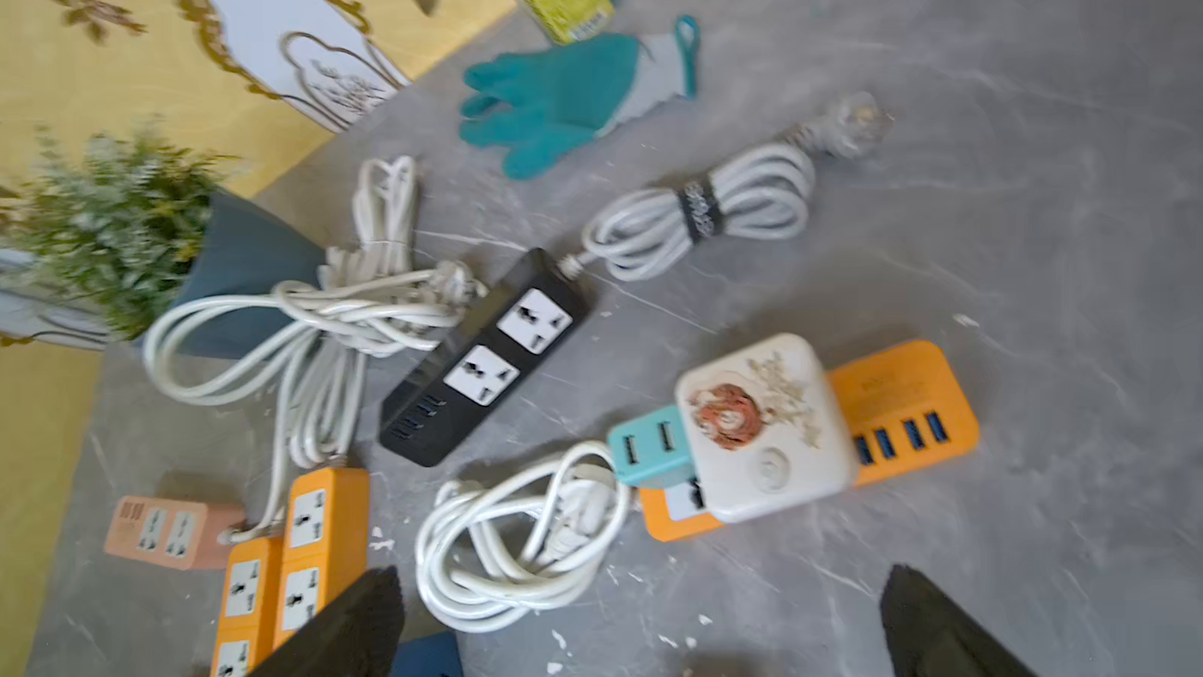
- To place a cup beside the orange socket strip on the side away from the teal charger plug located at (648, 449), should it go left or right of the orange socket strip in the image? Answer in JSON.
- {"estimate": "right"}
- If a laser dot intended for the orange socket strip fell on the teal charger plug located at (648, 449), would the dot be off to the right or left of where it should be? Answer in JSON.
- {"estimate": "left"}
